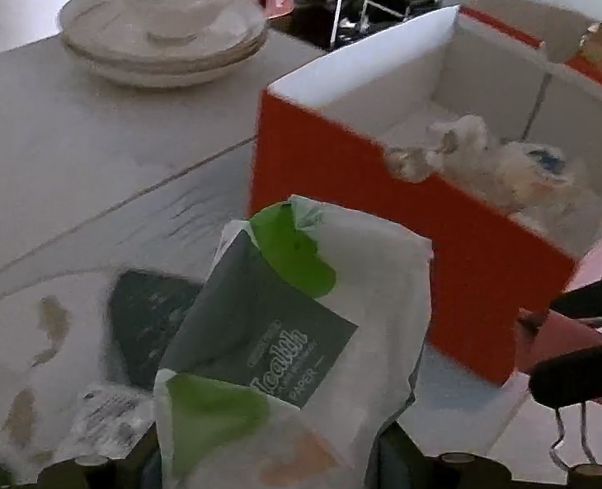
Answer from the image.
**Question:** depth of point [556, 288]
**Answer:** The camera is separated from point [556, 288] by 274 millimetres.

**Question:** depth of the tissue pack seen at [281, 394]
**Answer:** The camera is separated from the tissue pack seen at [281, 394] by 117 millimetres.

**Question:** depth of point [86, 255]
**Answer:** The camera is separated from point [86, 255] by 355 millimetres.

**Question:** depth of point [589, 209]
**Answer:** The camera is separated from point [589, 209] by 454 millimetres.

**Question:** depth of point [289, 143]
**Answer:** The camera is separated from point [289, 143] by 338 millimetres.

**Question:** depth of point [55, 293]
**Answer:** The camera is separated from point [55, 293] by 330 millimetres.

